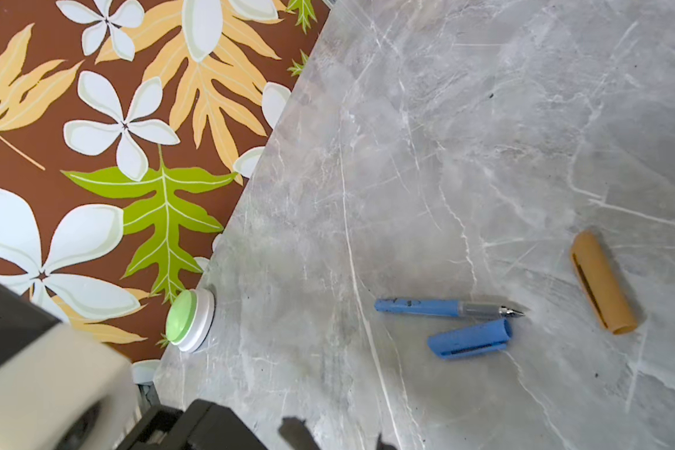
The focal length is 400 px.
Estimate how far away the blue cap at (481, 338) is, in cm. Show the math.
True size ~ 5.6 cm
Edges: (431, 351), (511, 331)
Size in pixels = sqrt((511 - 431)**2 + (351 - 331)**2) = 82 px
Depth = focal length * true size / size in pixels = 400 * 5.6 / 82 = 27.3 cm
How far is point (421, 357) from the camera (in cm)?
29.9
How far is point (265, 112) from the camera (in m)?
0.698
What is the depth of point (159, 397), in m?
0.587
